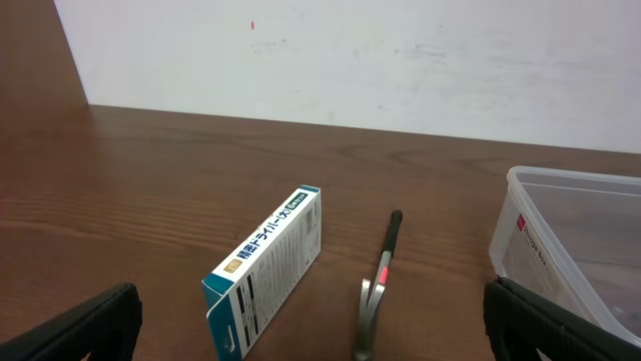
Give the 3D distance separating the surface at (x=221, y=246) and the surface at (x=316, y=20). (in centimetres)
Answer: 38.2 cm
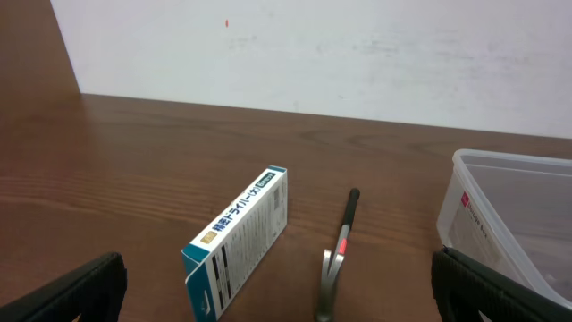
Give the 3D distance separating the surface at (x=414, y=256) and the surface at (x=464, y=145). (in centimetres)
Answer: 32.0 cm
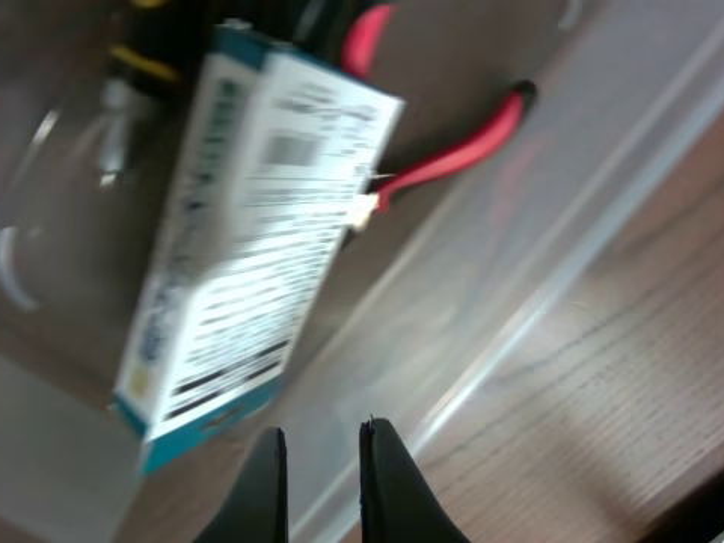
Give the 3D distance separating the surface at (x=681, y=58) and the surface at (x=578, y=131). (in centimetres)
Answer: 5.5 cm
